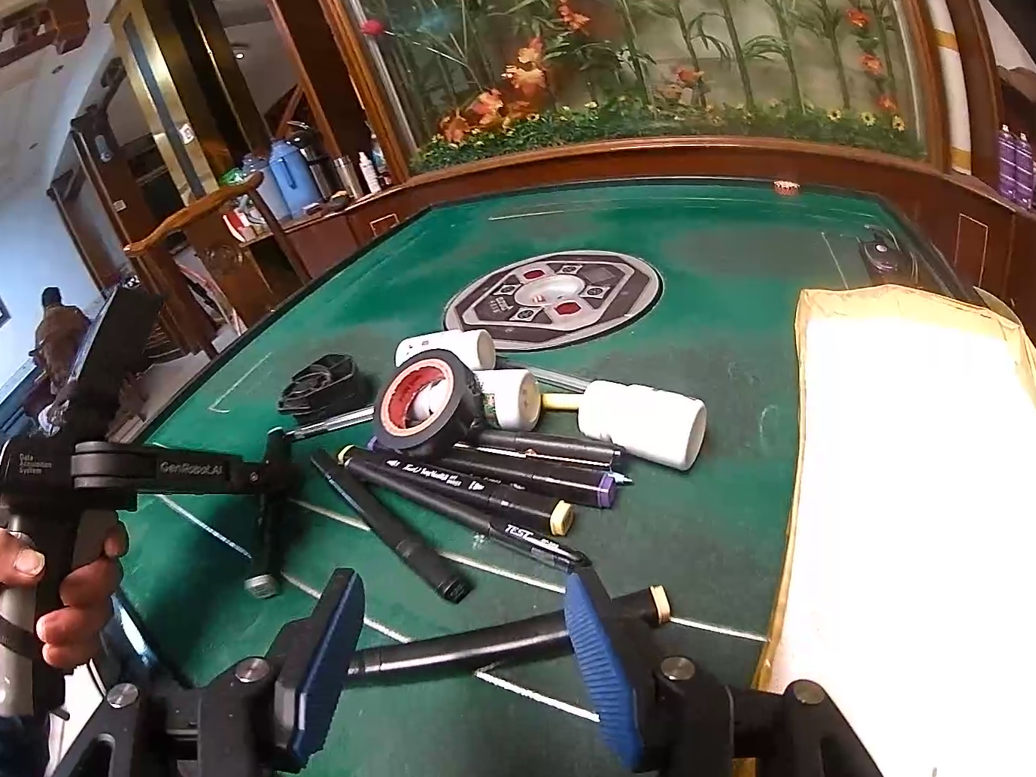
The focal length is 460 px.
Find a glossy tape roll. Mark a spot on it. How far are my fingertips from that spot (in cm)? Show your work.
Where the fingertips would meet: pixel (469, 584), depth ≈ 12.9 cm
Glossy tape roll: pixel (452, 417), depth ≈ 22.6 cm
Ahead = object depth − fingertip depth = 22.6 − 12.9 = 9.7 cm
Right of the fingertips ≈ -0.7 cm
Down from the fingertips ≈ -5.6 cm
Total distance = √(ahead² + right² + down²) = √(9.7² + (-0.7)² + (-5.6)²) = 11.2 cm
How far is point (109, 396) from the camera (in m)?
0.158
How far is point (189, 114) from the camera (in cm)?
145.5
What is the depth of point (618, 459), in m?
0.208
